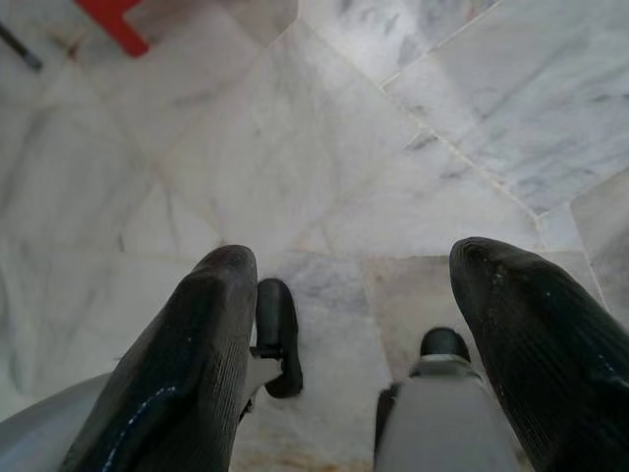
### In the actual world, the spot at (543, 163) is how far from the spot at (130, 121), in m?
~0.791 meters

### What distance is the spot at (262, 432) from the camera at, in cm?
~67.2 centimeters

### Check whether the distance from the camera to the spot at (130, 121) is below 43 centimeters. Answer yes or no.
no

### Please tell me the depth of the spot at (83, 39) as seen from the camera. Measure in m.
~0.897 meters

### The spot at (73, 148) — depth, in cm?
~87.6 centimeters

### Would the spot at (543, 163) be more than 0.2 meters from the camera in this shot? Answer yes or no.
yes

